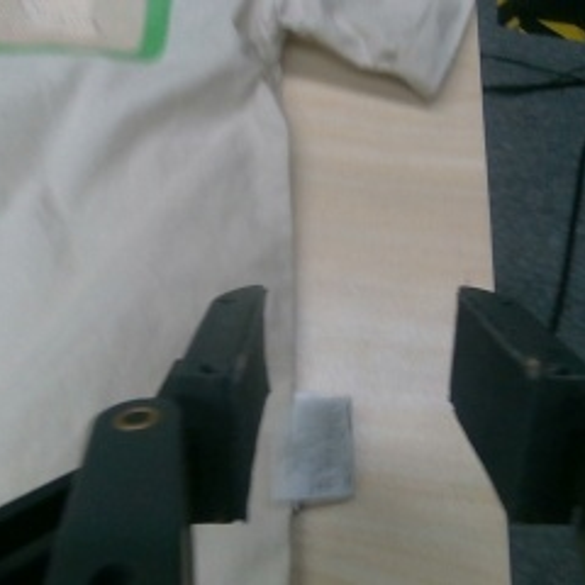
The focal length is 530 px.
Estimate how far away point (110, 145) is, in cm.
18.7
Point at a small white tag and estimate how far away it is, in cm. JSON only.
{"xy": [313, 447], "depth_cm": 14.7}
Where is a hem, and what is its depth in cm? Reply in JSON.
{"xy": [283, 322], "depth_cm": 16.1}
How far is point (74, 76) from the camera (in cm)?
19.9
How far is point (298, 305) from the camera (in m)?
0.16
